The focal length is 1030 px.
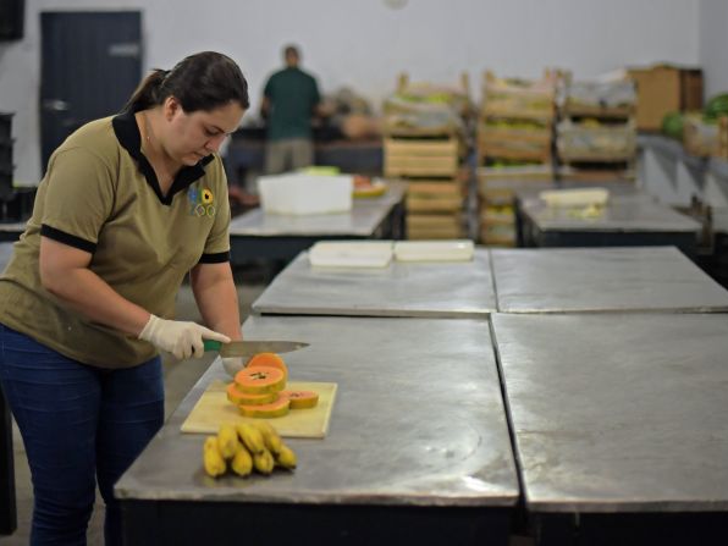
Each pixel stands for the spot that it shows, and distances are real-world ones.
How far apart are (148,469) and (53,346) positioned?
1.79 ft

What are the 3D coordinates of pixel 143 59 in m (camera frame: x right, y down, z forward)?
(-2.30, -2.23, 10.75)

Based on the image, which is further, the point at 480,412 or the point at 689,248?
the point at 689,248

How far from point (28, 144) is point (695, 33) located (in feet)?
22.9

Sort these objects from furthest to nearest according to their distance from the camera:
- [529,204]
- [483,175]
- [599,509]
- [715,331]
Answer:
[483,175] > [529,204] > [715,331] > [599,509]

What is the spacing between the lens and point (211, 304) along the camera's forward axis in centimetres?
244

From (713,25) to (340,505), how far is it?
9.28 m

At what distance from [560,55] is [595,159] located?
205 centimetres

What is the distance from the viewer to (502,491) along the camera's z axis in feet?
5.35

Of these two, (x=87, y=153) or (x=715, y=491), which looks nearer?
(x=715, y=491)

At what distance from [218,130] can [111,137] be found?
0.21 metres

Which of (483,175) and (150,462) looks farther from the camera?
(483,175)

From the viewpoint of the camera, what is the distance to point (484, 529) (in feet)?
5.38

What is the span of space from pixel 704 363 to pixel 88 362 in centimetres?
139

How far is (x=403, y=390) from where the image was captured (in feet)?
7.28

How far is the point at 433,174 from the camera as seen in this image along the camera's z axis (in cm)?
907

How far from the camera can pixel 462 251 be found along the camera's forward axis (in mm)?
3915

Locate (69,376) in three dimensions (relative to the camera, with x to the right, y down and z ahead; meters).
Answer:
(-0.62, 0.22, 2.17)

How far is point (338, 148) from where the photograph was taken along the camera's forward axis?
948 centimetres

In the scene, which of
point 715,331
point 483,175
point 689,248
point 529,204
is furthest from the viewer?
point 483,175

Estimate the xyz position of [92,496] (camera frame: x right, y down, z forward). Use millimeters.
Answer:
(-588, 483, 2227)

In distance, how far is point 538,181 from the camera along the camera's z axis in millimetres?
8447

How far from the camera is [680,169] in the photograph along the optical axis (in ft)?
30.8
